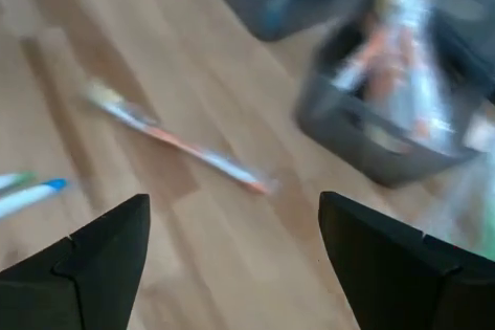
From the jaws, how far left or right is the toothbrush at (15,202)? 16.8 cm to the left.
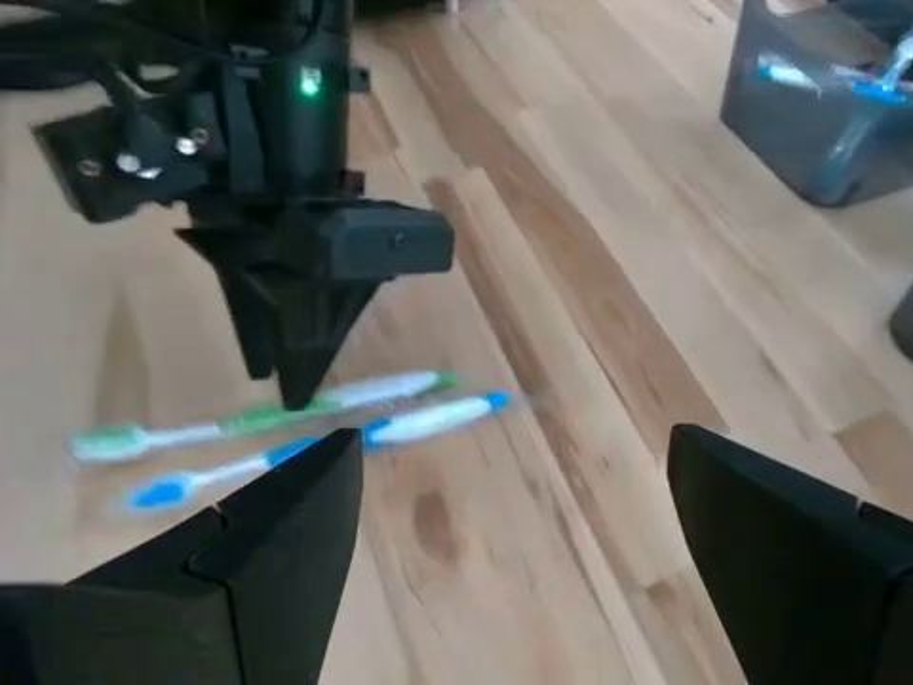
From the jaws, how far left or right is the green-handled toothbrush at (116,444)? 19.0 cm to the left.
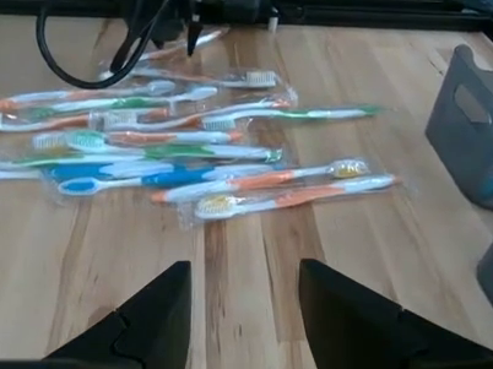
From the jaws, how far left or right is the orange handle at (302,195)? 6.3 cm to the right.
